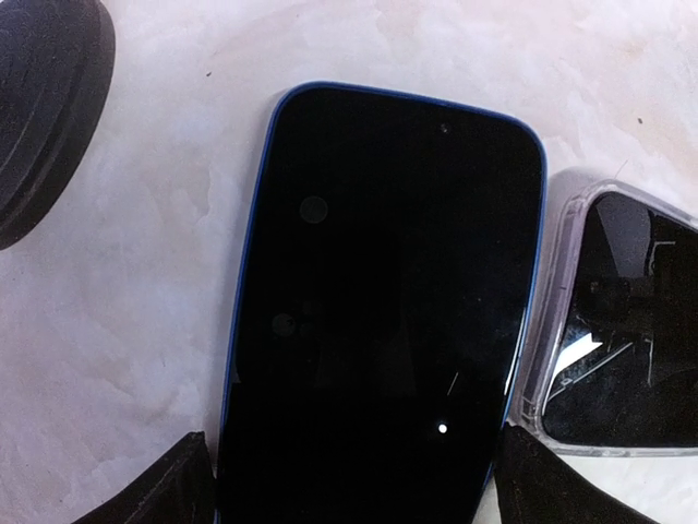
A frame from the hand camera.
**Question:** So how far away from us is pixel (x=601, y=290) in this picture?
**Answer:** 3.4 in.

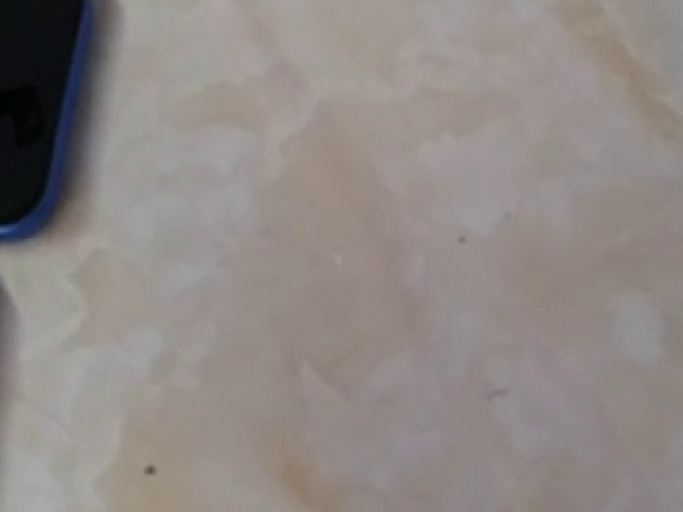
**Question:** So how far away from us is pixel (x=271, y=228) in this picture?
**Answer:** 8.9 in.

